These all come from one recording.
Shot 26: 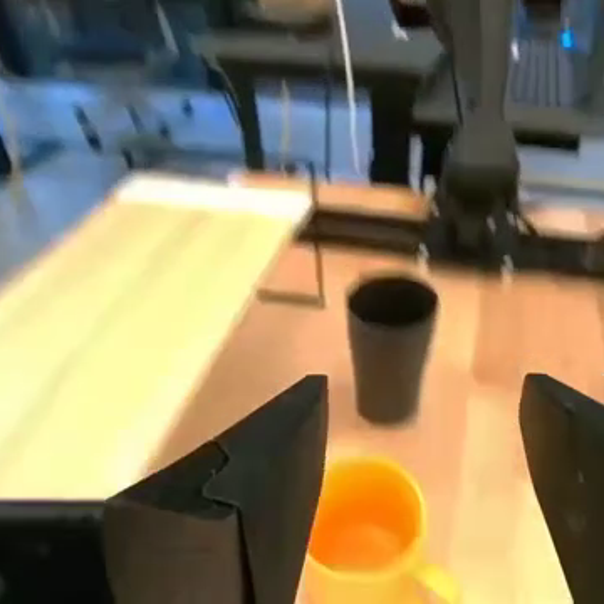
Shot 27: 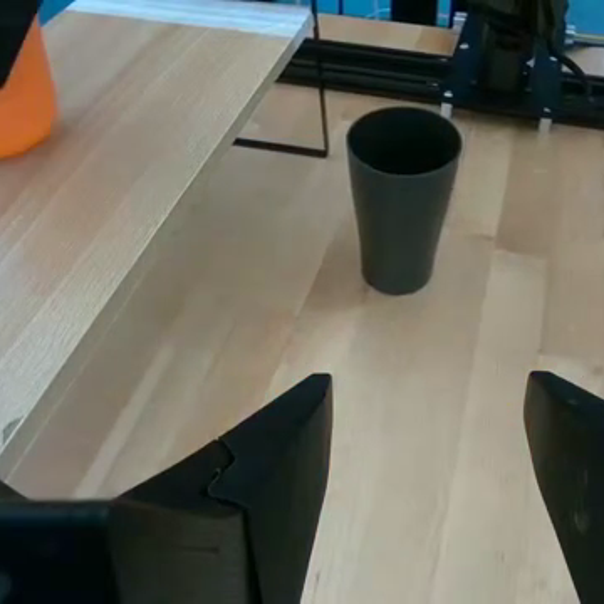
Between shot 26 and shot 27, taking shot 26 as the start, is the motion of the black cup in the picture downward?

No.

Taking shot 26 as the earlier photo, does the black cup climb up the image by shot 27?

Yes.

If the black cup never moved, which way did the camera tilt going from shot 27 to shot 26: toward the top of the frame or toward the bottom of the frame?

Toward the top of the frame.

